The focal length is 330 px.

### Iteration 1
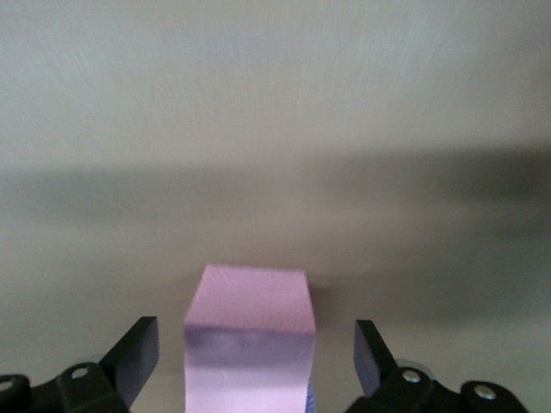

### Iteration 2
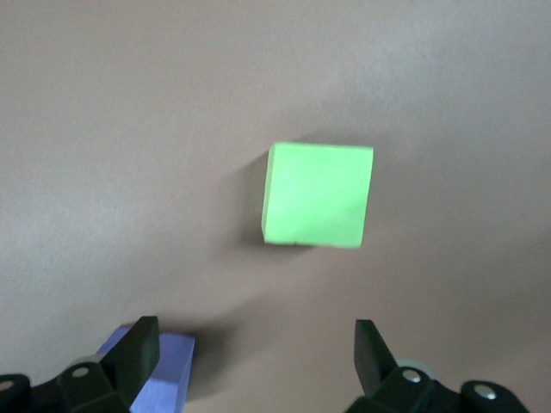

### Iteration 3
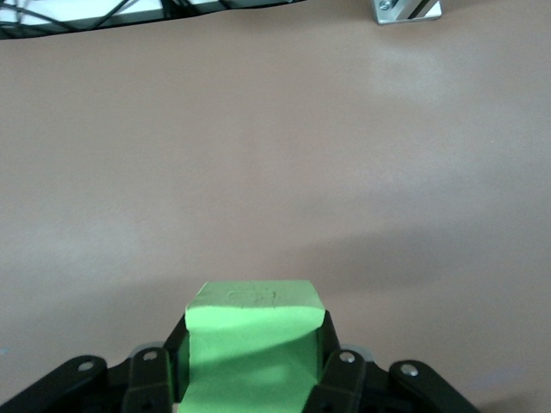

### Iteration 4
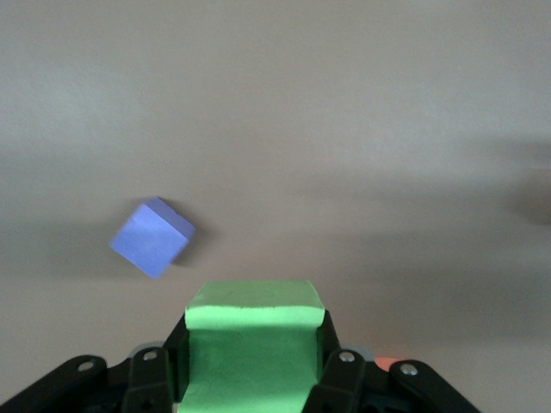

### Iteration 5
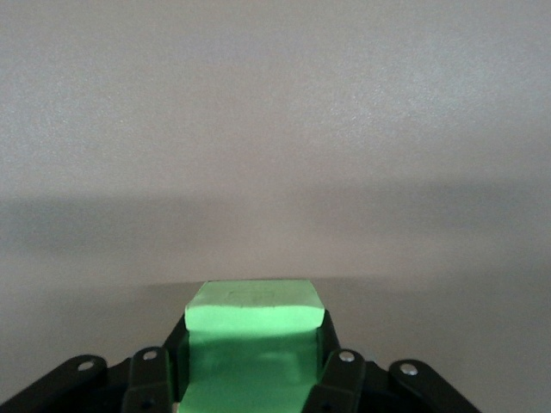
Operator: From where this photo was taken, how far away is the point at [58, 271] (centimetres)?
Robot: roughly 17.9 cm
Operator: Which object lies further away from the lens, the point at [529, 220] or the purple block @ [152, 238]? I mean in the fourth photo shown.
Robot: the point at [529, 220]
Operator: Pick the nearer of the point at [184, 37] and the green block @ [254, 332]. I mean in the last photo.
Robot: the green block @ [254, 332]
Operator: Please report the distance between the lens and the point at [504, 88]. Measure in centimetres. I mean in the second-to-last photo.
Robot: roughly 43.0 cm
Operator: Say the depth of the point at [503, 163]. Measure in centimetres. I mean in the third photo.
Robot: roughly 40.6 cm
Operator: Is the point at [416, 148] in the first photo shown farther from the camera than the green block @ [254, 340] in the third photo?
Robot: yes
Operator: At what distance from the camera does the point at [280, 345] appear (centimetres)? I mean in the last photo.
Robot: roughly 12.9 cm
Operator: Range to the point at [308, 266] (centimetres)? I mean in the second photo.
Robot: roughly 26.4 cm
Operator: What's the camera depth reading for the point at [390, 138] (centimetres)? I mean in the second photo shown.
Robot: roughly 25.6 cm
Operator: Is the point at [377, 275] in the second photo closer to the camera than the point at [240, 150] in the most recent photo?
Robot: no
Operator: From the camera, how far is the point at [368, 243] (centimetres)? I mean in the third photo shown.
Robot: roughly 38.9 cm
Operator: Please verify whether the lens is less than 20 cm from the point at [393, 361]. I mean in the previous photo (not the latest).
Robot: no
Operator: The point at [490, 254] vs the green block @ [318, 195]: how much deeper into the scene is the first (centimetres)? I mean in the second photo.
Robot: roughly 7.9 cm
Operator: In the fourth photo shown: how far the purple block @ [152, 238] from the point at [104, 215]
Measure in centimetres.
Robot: roughly 9.1 cm
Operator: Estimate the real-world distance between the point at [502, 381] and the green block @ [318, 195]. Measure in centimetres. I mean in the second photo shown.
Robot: roughly 25.5 cm
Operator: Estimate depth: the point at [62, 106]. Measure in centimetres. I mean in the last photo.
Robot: roughly 16.8 cm
